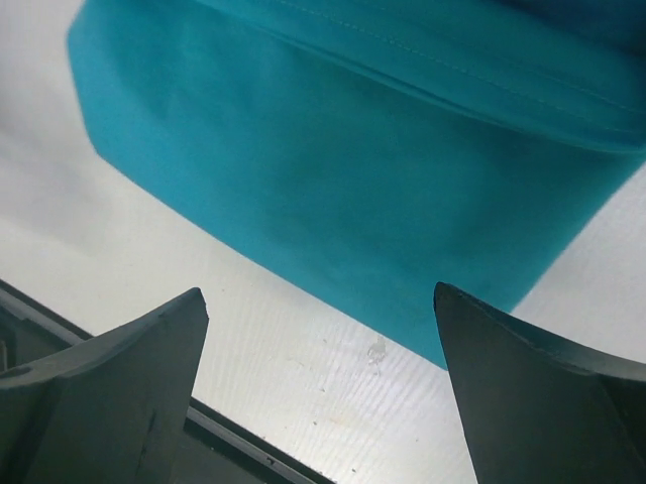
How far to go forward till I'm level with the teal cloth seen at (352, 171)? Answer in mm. Still 55 mm.
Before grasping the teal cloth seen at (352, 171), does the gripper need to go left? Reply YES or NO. NO.
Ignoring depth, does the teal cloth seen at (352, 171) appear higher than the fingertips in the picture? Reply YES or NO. YES.
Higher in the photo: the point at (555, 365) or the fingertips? The fingertips are higher in the photo.
